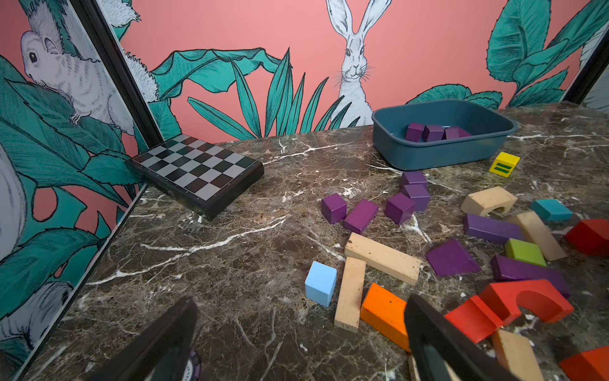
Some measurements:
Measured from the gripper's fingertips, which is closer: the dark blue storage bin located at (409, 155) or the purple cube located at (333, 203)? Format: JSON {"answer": "purple cube"}
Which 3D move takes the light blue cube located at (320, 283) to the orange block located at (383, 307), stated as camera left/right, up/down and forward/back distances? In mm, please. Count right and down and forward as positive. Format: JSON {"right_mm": 62, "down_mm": 13, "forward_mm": -21}
